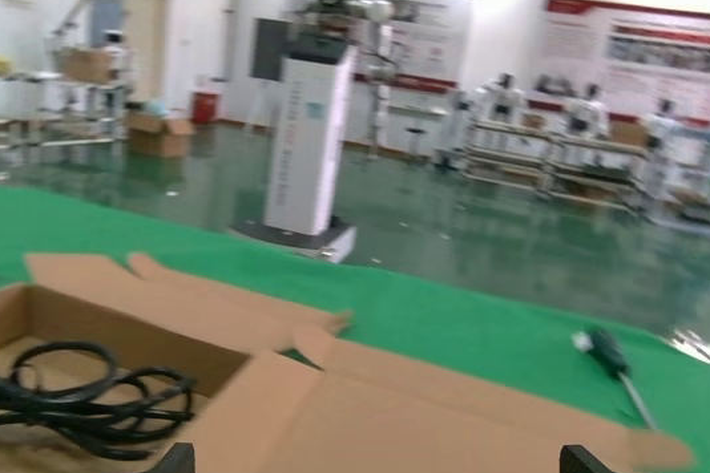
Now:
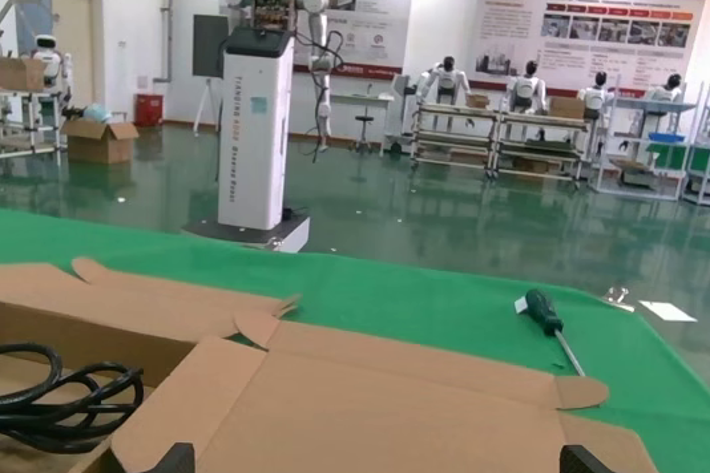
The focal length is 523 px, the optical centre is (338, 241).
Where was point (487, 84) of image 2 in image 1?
[544, 104]
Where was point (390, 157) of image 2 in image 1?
[439, 171]
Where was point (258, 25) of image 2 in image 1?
[320, 32]
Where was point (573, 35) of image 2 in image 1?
[639, 59]
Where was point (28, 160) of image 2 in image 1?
[88, 148]
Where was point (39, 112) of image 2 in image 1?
[102, 103]
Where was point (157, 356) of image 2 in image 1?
[209, 364]
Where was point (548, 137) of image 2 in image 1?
[605, 163]
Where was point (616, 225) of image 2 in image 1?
[671, 260]
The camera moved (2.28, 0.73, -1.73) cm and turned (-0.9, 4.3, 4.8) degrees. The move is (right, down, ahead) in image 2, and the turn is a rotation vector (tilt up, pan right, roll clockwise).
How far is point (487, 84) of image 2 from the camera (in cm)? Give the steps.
In image 1: (544, 104)
Lens distortion: small
With the camera's turn undone = (544, 104) rotated by (0.9, -4.3, -4.8) degrees = (489, 84)
Parallax in x = 489 − 487 = 2 px, too small to triangulate
Depth ≈ 630.8 cm
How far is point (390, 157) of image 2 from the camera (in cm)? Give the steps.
In image 1: (439, 171)
Lens distortion: small
With the camera's turn undone = (439, 171) rotated by (0.9, -4.3, -4.8) degrees = (393, 157)
Parallax in x = 393 − 390 = 3 px, too small to triangulate
Depth ≈ 645.0 cm
